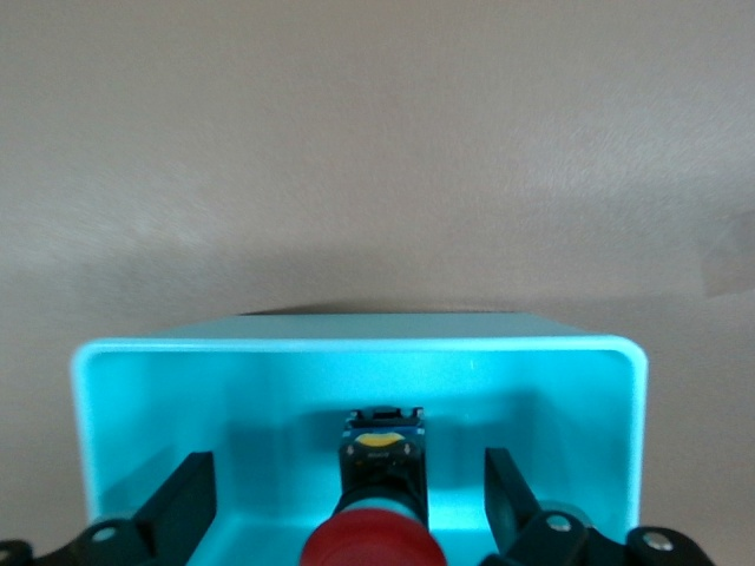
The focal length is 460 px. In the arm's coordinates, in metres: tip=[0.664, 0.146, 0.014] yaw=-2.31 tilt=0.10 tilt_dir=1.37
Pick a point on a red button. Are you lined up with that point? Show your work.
Red button: pixel (372, 545)
Where the gripper would land: (352, 460)
Gap right in the picture ≈ 0.012 m
Gap up in the picture ≈ 0.006 m (as if seen from straight overhead; perspective puts the point's pixel below the landing spot)
Picture right, in the arm's axes = (cos(yaw), sin(yaw)) = (cos(-2.31), sin(-2.31)) = (-0.674, -0.739)
Picture up, in the arm's axes = (-sin(yaw), cos(yaw)) = (0.739, -0.674)
Move = gap right * picture right + gap up * picture up = 0.012 * (-0.674, -0.739) + 0.006 * (0.739, -0.674) = (-0.004, -0.013) m
Target = tip + move = (0.664, 0.146) + (-0.004, -0.013) = (0.660, 0.133) m
Length of the move = sqrt((-0.004)^2 + (-0.013)^2) = 0.014 m
Lined up (within 0.02 m)? 0.014 < 0.02, so yes
